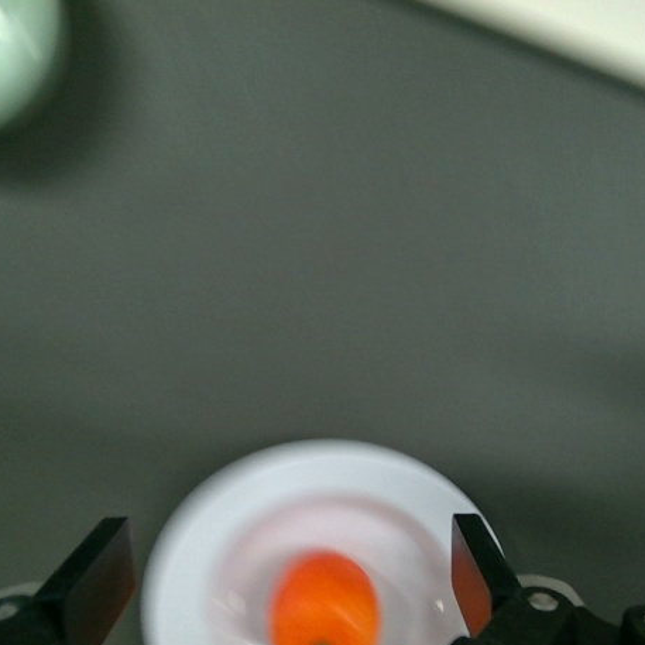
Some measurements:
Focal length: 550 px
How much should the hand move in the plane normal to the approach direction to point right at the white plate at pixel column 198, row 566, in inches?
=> Left: 3 inches; down: 4 inches
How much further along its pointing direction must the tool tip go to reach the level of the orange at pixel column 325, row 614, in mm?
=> Roughly 147 millimeters
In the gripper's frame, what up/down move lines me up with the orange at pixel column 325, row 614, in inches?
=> Down: 4 inches
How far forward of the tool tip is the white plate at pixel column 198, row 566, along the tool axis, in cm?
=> Roughly 17 centimeters
